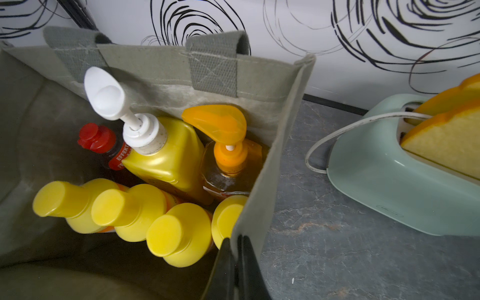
Please say if the mint-green toaster at (390, 181) is on the left or right of the tool. -> right
L/R offset to the amber orange-pump bottle at (228, 168) from the tips in cm? Number only. Positive means right. -> -0.8
Camera-to-amber orange-pump bottle at (228, 168) range in cm? Number only. -> 16.9
Along the approach vector, what's the offset from the TCP to the mint-green toaster at (390, 181) in cm? Number only. -> 13.5
